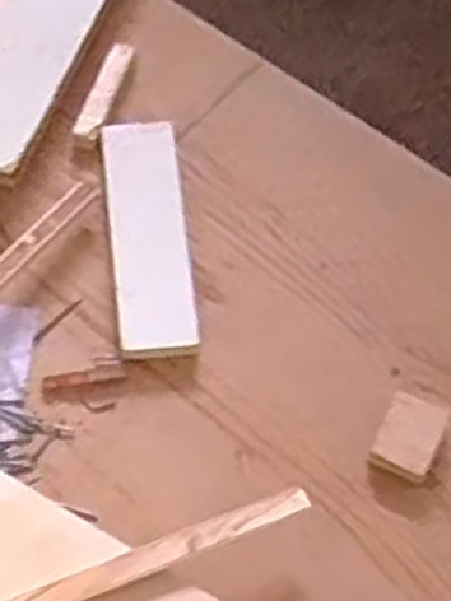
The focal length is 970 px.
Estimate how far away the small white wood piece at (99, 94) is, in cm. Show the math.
Opposite edges: (126, 43), (79, 145)
Physical size: about 9.4 cm
Apparent size = sqrt((126 - 79)^2 + (145 - 43)^2) = 112 px
Depth = focal length * physical size / apparent size = 970 * 9.4 / 112 = 81.4 cm
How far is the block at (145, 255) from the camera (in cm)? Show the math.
Opposite edges: (139, 121), (160, 356)
Physical size: about 18.0 cm
Apparent size = sqrt((160 - 139)^2 + (356 - 121)^2) = 236 px
Depth = focal length * physical size / apparent size = 970 * 18.0 / 236 = 74.0 cm
